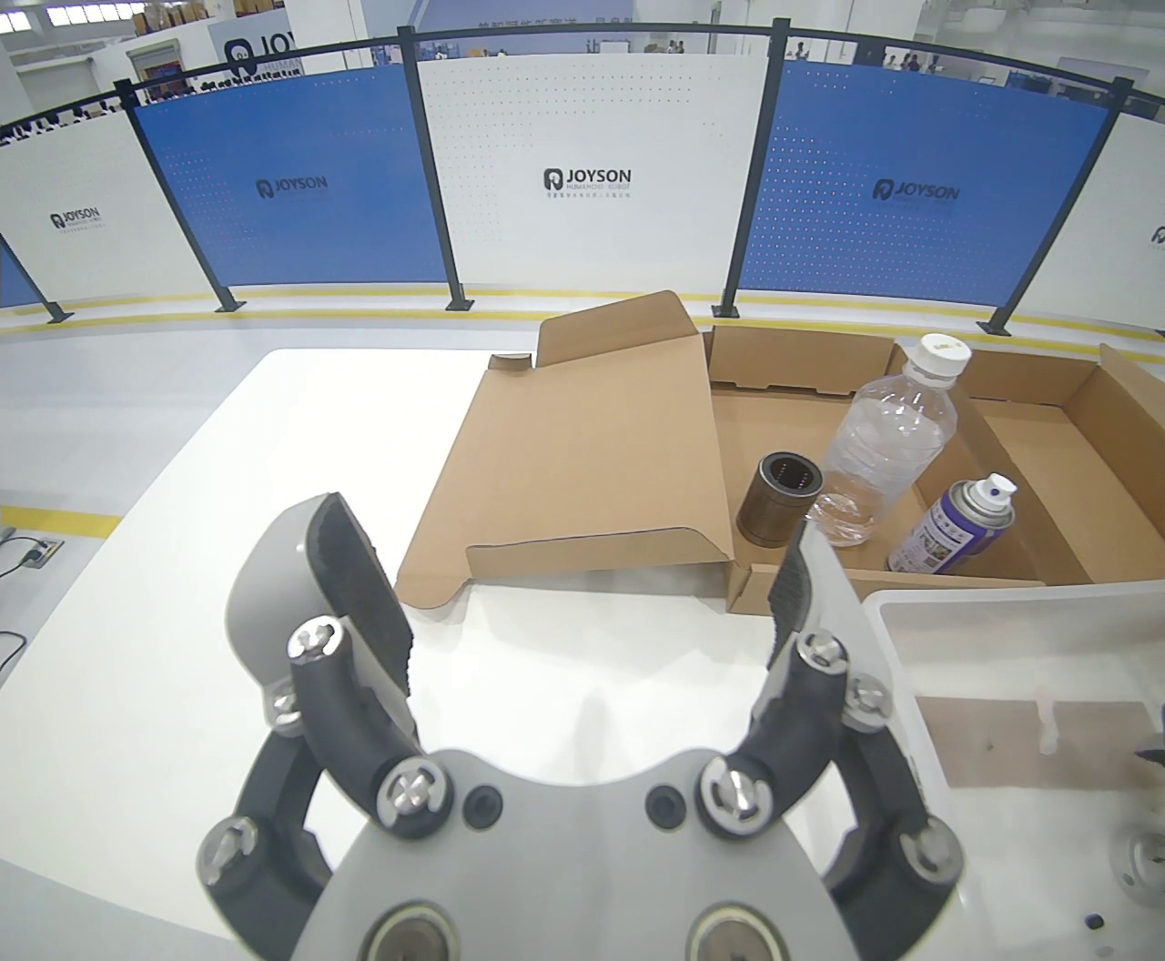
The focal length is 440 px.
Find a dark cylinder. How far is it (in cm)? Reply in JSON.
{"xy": [779, 499], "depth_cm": 33.5}
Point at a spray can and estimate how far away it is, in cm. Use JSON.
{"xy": [956, 530], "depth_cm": 29.1}
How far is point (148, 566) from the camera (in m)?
0.384
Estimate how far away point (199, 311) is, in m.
2.579
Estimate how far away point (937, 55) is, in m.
1.515
